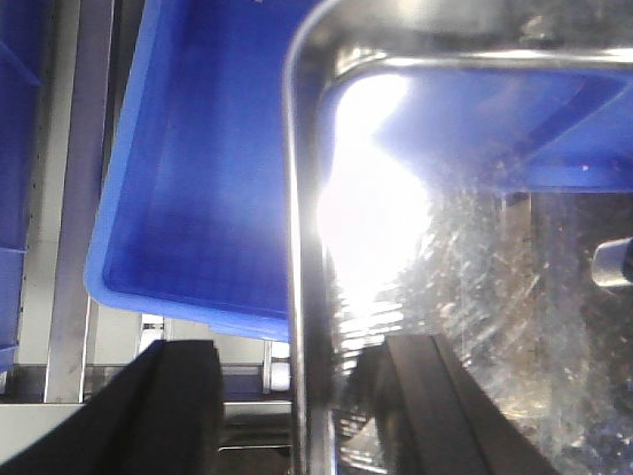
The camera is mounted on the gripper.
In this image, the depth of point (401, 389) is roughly 9 centimetres.
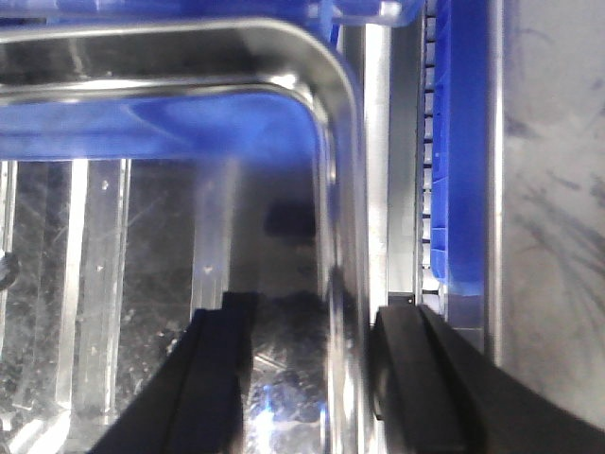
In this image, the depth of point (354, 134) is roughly 12 centimetres.
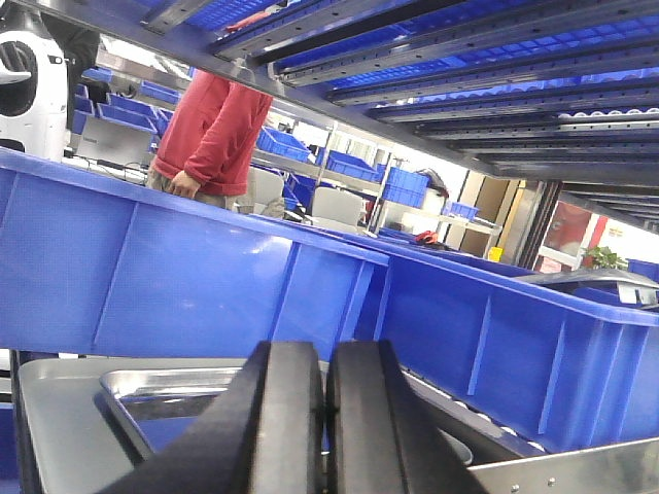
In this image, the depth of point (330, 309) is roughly 69 centimetres.
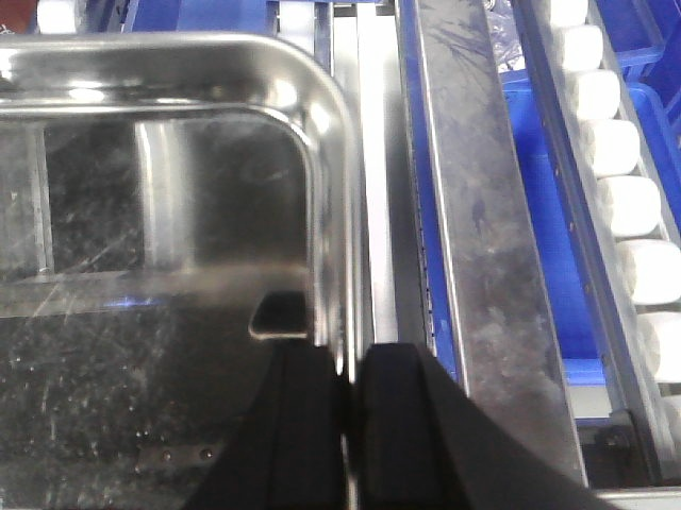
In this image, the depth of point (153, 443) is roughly 17 centimetres.
